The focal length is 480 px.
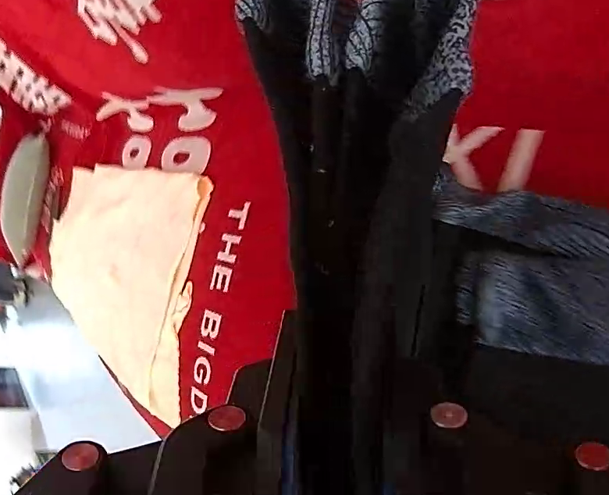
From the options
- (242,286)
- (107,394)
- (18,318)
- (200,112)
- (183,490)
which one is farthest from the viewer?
(18,318)

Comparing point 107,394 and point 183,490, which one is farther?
point 107,394

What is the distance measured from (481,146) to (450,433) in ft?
0.98

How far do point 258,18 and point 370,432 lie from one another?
9.4 centimetres

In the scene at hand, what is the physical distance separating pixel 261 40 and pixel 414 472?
94mm

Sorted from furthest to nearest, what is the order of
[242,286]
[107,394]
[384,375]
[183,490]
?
[107,394]
[242,286]
[384,375]
[183,490]

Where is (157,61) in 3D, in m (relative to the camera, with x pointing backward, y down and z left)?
(-0.493, -0.204, 0.167)

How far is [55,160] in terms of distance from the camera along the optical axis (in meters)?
1.26

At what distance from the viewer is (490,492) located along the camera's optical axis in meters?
0.06

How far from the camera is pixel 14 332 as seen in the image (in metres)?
3.92

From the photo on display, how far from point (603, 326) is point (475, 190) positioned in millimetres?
150

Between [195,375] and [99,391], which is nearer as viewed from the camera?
[195,375]

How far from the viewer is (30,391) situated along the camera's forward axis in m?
3.56

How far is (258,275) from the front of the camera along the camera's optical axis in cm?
49.4

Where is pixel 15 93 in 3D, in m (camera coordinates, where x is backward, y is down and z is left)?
(-1.181, -0.428, 0.860)

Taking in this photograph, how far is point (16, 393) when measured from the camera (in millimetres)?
3645

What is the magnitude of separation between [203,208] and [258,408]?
0.50 metres

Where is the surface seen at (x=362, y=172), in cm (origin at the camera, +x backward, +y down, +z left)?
(-9.7, -1.5, -1.2)

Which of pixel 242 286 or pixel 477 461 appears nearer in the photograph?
pixel 477 461

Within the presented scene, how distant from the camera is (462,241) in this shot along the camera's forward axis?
300 millimetres

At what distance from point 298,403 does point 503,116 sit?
298 millimetres

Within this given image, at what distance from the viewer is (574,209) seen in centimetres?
24.5

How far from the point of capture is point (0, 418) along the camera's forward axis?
3.31m
